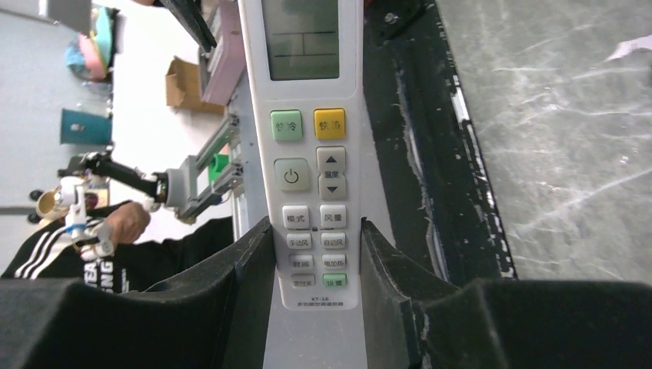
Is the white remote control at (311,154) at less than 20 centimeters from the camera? Yes
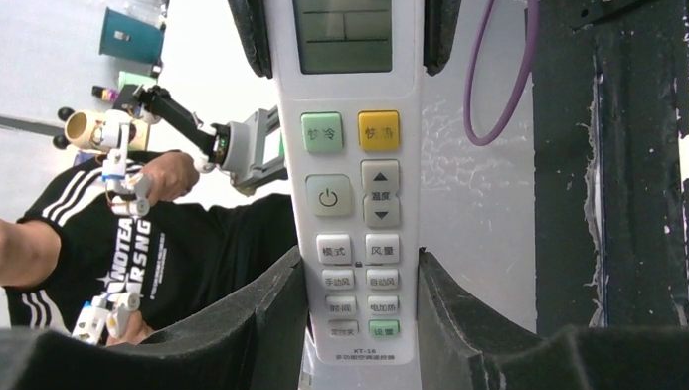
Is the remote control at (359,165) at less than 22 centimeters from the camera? Yes
